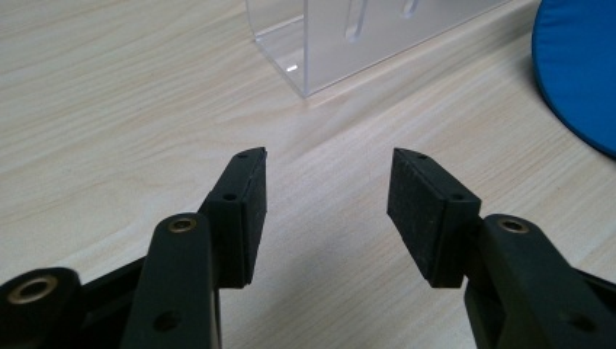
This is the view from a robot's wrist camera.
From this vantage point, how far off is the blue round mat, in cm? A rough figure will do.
18 centimetres
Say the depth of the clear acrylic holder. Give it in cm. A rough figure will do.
15 centimetres
